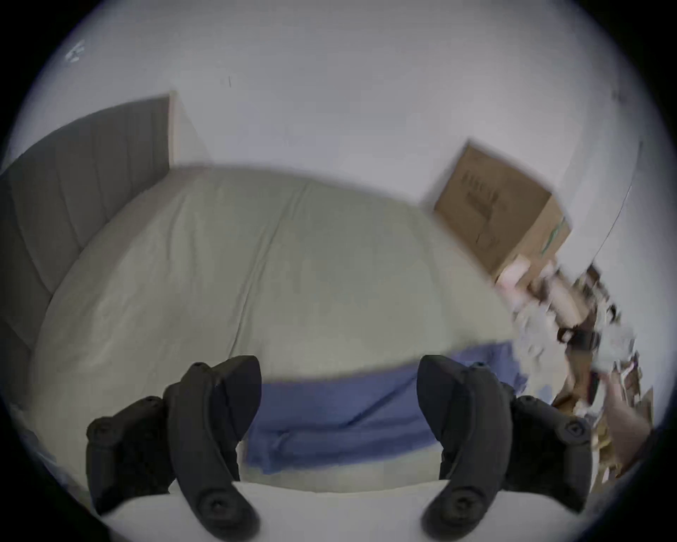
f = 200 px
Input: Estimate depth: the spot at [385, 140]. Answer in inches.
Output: From the lens, the spot at [385, 140] is about 32.6 in away.
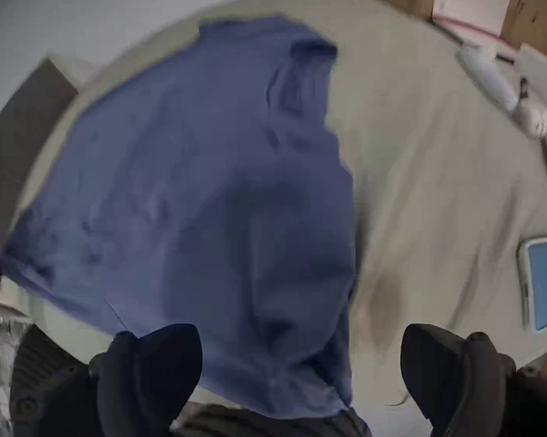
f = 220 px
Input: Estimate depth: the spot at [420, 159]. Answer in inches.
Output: From the lens, the spot at [420, 159] is about 5.3 in away.
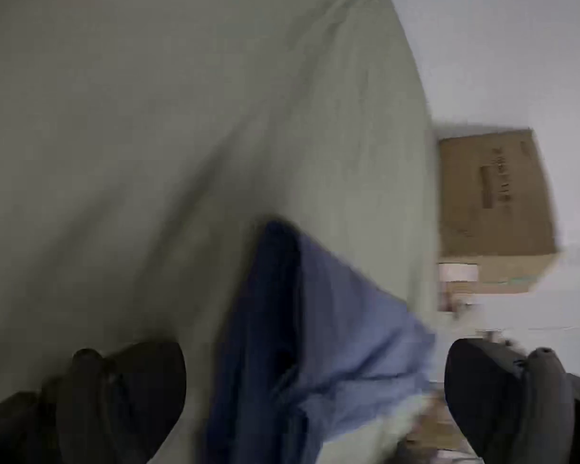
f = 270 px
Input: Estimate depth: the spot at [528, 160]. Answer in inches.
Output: From the lens, the spot at [528, 160] is about 31.9 in away.
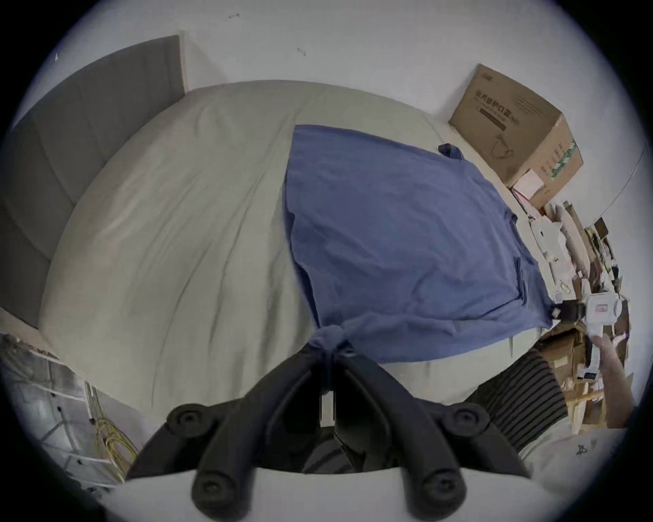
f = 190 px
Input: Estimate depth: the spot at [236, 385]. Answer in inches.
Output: From the lens, the spot at [236, 385] is about 5.6 in away.
